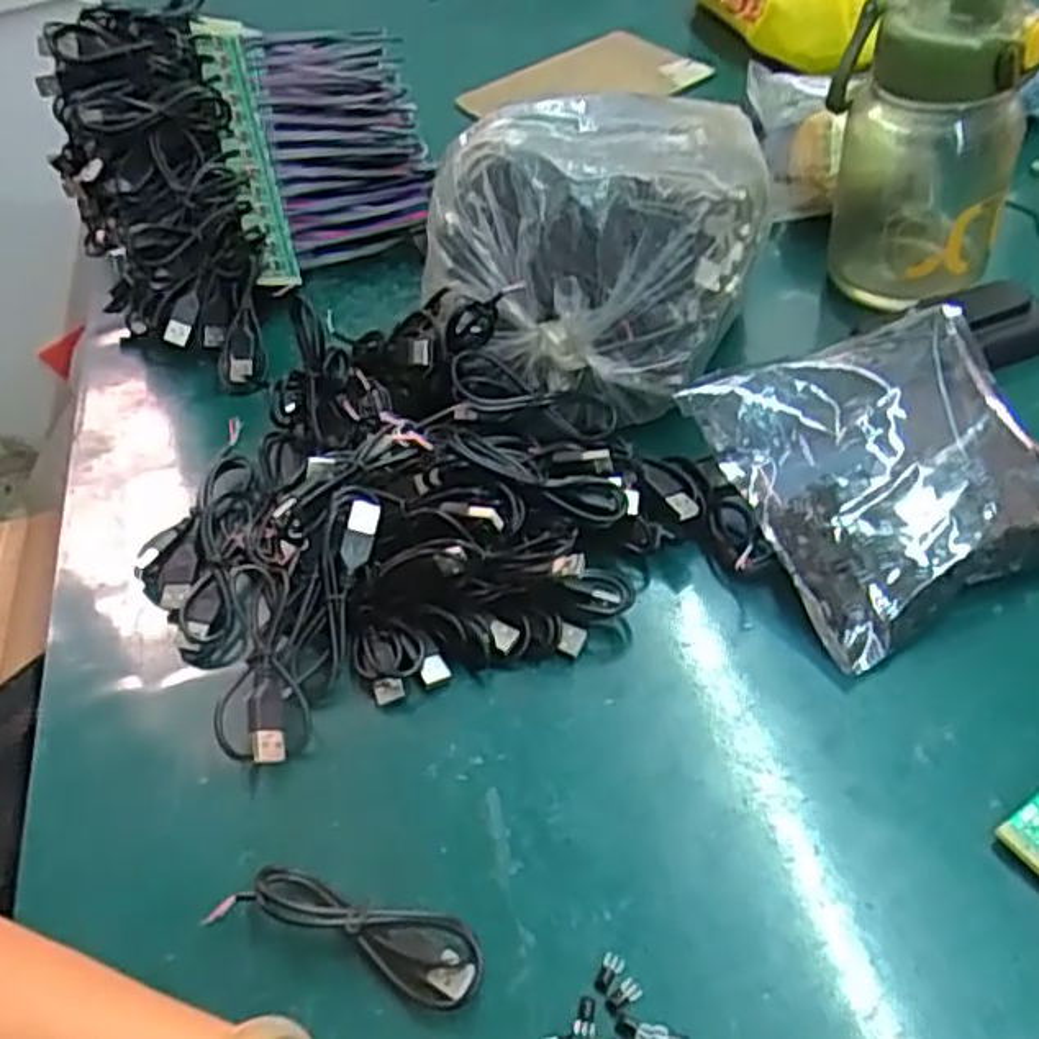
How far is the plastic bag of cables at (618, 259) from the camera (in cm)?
50.4
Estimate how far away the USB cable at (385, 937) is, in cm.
33.9
